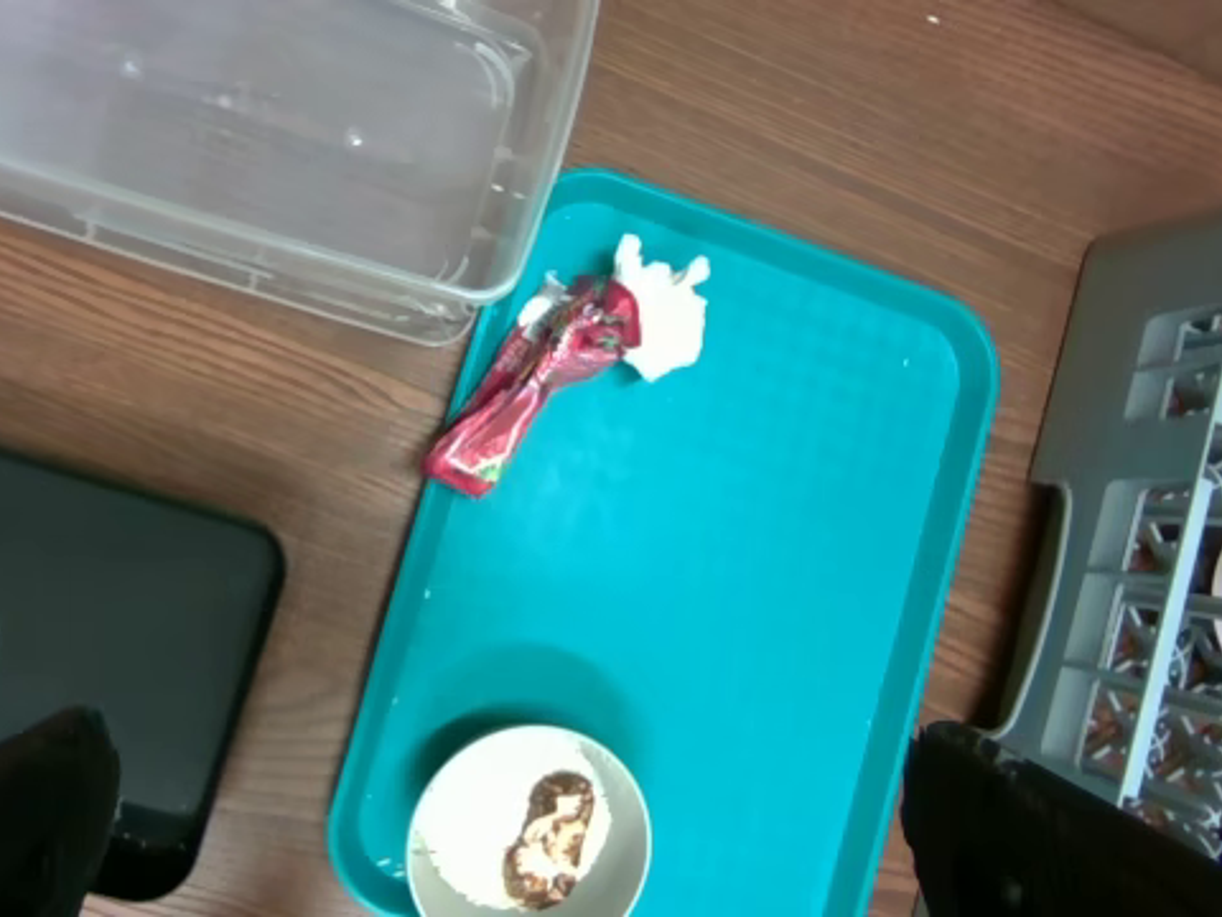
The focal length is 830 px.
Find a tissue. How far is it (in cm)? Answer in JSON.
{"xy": [665, 317], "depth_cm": 43.8}
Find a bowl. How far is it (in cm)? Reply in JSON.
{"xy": [530, 824], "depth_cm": 42.6}
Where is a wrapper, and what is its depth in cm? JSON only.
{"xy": [525, 388], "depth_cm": 41.6}
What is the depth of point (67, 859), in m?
0.09
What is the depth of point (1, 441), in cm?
41.6
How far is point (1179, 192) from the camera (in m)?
0.53
